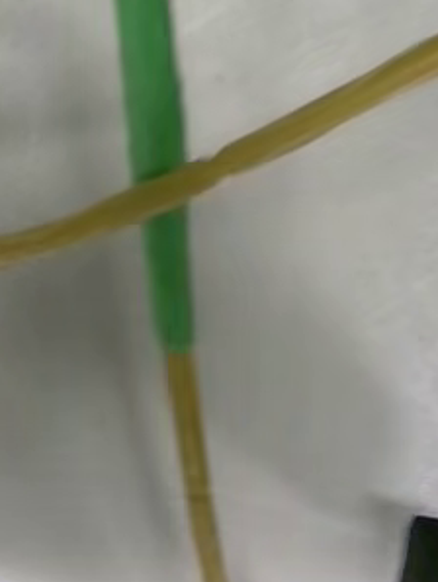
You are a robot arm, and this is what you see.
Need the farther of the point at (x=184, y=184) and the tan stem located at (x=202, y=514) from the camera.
tan stem located at (x=202, y=514)
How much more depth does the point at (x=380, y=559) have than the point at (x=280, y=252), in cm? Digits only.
2.8
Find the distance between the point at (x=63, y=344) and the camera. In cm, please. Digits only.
10.4
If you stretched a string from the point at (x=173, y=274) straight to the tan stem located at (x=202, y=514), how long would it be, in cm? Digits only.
4.1
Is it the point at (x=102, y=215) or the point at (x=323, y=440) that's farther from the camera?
point at (x=323, y=440)
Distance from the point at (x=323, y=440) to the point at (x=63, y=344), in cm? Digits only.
4.0
